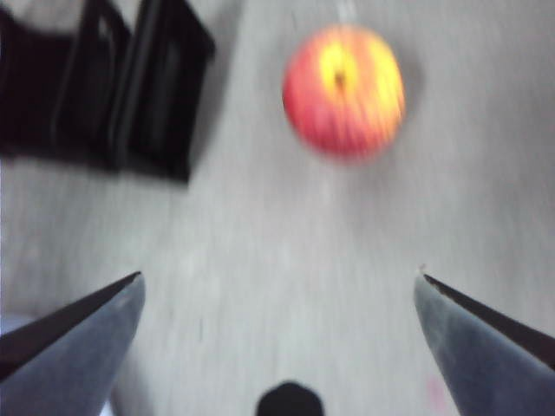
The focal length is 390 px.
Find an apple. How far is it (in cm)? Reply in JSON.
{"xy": [343, 97], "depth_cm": 22.1}
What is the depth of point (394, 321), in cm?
25.9
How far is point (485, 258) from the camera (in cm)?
25.3
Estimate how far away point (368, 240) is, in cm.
27.1
